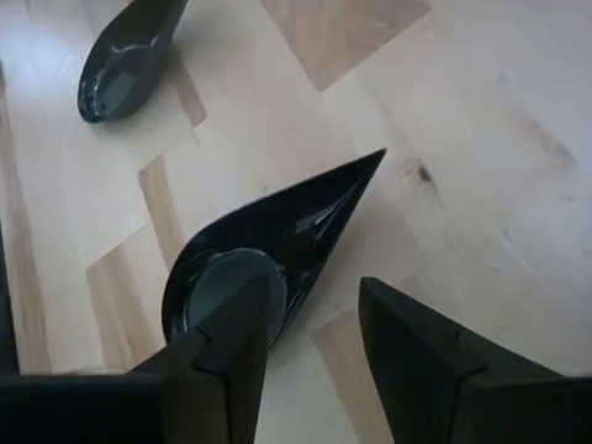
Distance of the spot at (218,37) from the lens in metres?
Around 0.180 m.
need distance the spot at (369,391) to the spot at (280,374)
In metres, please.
About 0.030 m, straight-line.
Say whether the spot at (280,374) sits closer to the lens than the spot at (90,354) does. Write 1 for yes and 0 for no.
1
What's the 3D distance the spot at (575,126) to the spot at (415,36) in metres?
About 0.058 m apart.
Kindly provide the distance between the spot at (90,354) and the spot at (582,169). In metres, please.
roughly 0.196 m
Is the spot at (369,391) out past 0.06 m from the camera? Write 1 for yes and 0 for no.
1
